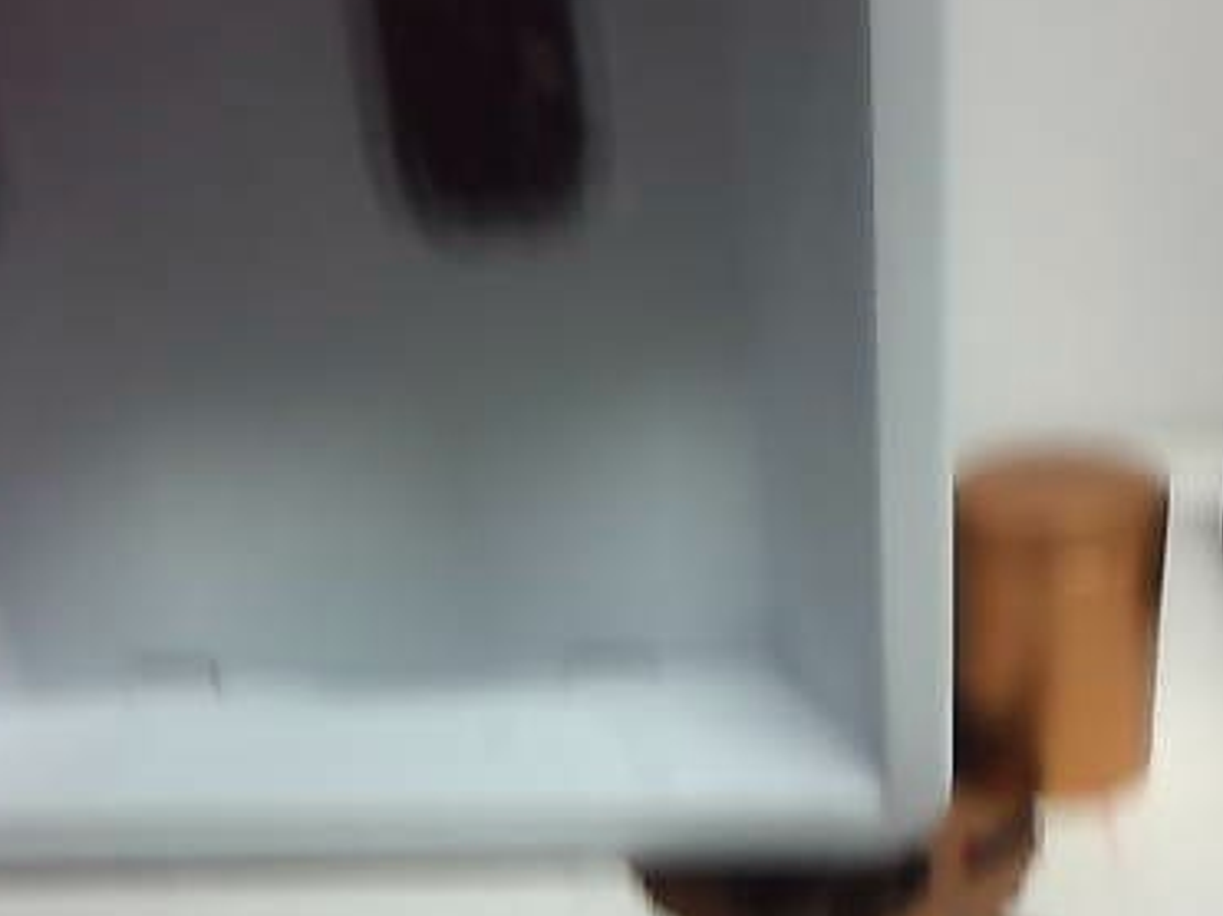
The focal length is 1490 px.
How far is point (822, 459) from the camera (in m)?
0.27
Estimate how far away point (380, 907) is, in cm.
29.1
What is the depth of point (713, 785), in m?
0.29
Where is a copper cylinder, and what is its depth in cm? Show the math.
Position in the image: (1059, 528)
Edge pixels: (1061, 453), (1061, 795)
Apparent span = 795 − 453 = 342 px
True span ≈ 7.1 cm
Distance = focal length × true span ÷ apparent span = 1490 × 7.1 ÷ 342 = 30.9 cm
